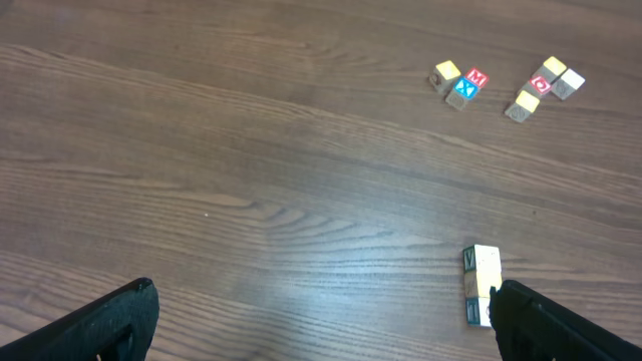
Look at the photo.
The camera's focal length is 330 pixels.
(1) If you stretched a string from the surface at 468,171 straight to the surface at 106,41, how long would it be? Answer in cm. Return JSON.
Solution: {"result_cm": 58}
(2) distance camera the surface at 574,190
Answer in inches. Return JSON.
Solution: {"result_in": 18}
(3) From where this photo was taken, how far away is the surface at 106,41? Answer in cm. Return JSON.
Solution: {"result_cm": 49}
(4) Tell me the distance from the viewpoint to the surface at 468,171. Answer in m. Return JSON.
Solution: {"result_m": 0.47}
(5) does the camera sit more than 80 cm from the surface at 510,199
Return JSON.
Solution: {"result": false}
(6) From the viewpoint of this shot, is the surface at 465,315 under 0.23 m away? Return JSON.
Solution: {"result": false}
